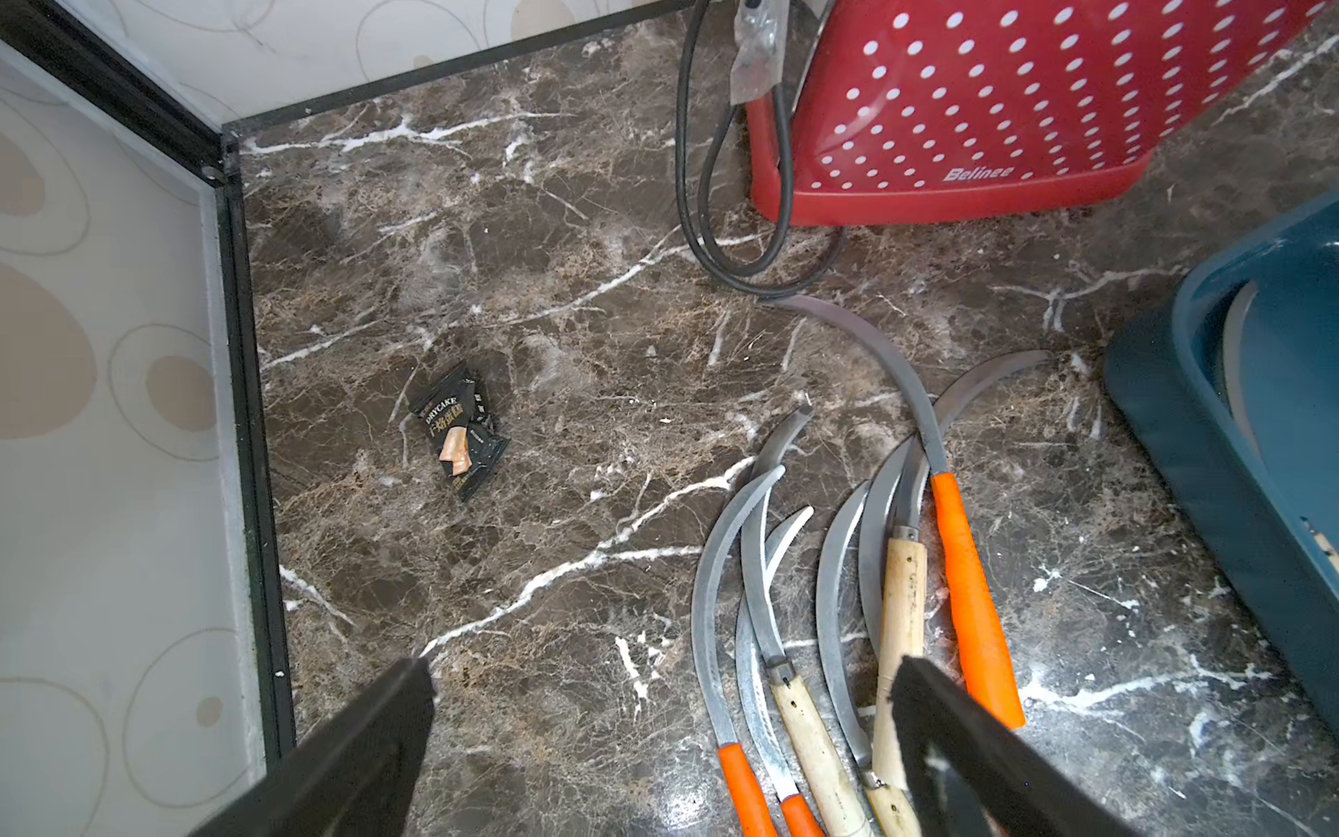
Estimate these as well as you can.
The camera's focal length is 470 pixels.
(1) How much length does the small black snack packet have?
Solution: It's 3.0 inches long.
(2) For this image, determine the depth of the small black snack packet.
Solution: It's roughly 12.7 inches from the lens.
